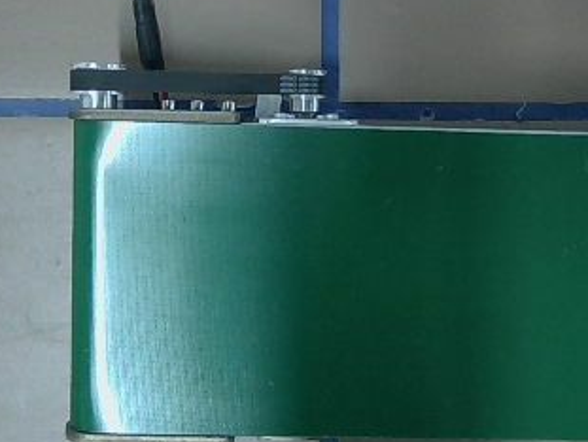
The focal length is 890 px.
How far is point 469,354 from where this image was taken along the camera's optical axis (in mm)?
415

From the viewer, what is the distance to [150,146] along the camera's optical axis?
39.4 cm

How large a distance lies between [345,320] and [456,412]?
0.227ft

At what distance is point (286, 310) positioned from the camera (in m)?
0.410

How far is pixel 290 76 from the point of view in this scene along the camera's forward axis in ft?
1.442

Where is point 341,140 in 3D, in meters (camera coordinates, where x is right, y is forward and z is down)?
(0.021, 0.396, -0.036)

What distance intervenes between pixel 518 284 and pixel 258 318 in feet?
0.397

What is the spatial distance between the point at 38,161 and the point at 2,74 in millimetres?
50

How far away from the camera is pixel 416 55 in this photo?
1.542 feet

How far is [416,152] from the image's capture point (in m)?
0.397

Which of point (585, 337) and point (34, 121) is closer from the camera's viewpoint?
point (585, 337)

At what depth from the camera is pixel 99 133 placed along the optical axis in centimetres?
39.3

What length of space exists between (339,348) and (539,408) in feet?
0.324

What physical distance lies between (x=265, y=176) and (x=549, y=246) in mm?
134

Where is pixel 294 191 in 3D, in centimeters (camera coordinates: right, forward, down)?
(0.0, 40.0, -1.3)

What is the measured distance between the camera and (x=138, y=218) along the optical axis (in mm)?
401

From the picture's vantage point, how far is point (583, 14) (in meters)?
0.466

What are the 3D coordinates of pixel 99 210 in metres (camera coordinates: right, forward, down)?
(-0.088, 0.400, -0.005)

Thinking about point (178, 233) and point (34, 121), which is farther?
point (34, 121)

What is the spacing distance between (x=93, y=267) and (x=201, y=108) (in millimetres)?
92

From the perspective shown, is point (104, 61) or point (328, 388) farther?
point (104, 61)
